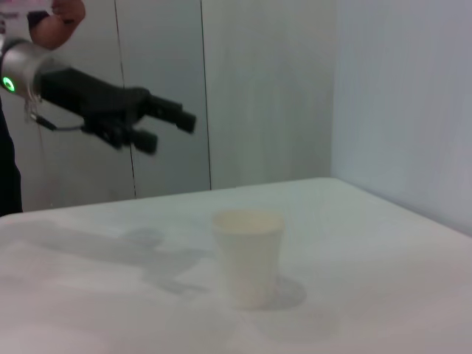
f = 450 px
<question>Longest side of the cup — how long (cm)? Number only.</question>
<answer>9.6</answer>
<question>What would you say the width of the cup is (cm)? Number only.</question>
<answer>5.8</answer>
